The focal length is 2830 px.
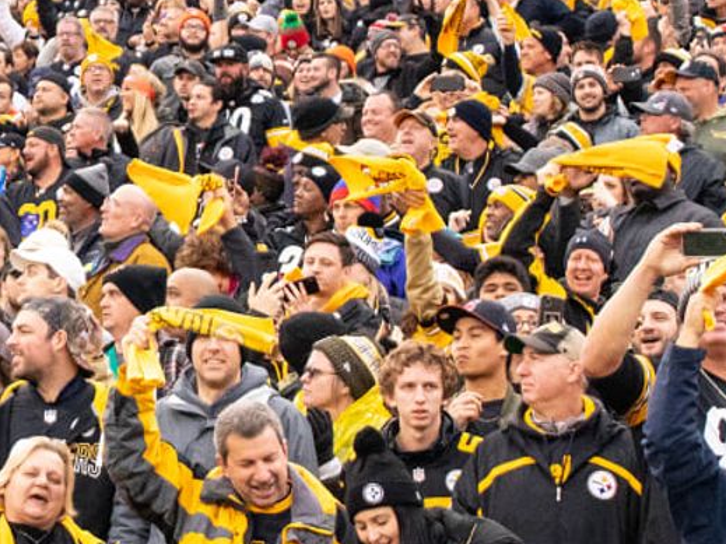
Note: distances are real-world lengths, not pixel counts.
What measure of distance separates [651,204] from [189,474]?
2742 millimetres

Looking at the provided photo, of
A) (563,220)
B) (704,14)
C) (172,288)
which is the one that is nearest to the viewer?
(172,288)

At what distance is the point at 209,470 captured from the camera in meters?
7.61

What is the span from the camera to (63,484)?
717 centimetres

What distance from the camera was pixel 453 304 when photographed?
8.45m

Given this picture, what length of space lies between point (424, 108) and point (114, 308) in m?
3.71

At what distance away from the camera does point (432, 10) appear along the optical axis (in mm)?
14756

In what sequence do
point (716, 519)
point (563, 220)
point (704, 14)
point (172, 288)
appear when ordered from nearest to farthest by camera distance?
point (716, 519) → point (172, 288) → point (563, 220) → point (704, 14)

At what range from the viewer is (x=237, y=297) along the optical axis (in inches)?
373

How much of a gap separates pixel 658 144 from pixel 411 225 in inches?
34.7

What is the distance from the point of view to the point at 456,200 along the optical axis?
36.8 feet

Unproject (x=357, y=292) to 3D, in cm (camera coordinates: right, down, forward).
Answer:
(-2, 7, 887)

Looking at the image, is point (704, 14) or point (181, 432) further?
point (704, 14)

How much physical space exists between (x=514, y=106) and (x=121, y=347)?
5.08 m

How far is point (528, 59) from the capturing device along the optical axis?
42.9 ft

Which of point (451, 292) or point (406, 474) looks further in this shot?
point (451, 292)

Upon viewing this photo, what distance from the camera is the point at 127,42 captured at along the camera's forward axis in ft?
53.5

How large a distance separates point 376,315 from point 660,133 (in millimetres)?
2171

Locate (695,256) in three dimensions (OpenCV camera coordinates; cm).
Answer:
(82, -4, 710)

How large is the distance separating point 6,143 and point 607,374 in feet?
18.2

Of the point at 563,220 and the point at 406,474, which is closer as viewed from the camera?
the point at 406,474

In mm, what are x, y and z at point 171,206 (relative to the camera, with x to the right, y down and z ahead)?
(-706, -241, 10431)

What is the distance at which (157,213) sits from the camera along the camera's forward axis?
10.3 meters
